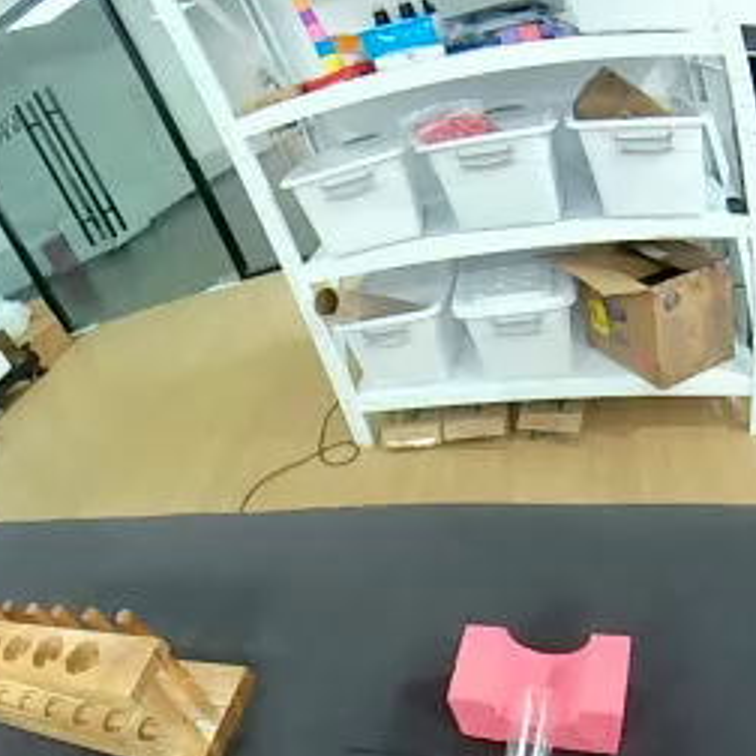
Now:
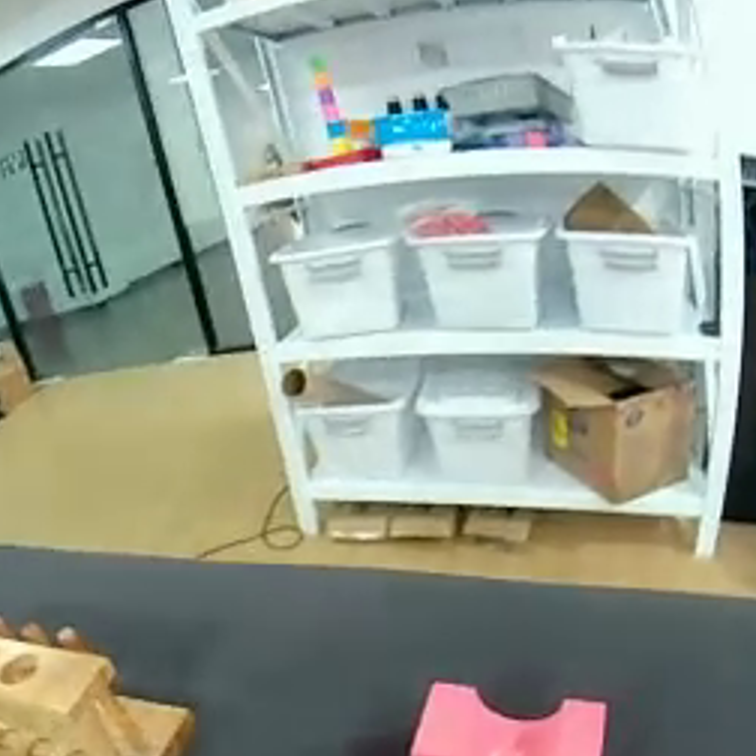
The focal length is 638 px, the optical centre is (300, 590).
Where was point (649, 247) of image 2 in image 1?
[662, 129]
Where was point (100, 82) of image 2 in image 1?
[79, 34]
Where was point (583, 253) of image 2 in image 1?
[596, 141]
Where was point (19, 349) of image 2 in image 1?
[49, 304]
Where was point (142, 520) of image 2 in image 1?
[198, 454]
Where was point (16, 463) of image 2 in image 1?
[65, 417]
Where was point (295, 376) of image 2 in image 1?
[326, 295]
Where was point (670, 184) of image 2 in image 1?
[676, 62]
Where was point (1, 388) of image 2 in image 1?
[38, 345]
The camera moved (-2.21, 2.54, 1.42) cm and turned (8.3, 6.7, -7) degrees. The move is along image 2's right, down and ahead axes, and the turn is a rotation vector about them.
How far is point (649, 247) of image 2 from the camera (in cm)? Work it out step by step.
Match in image 1: (662, 129)
Lens distortion: too large to triangulate
Estimated depth ≈ 100.4 cm
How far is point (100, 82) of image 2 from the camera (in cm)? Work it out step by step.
Match in image 1: (79, 34)
Lens distortion: too large to triangulate
Estimated depth ≈ 257.3 cm
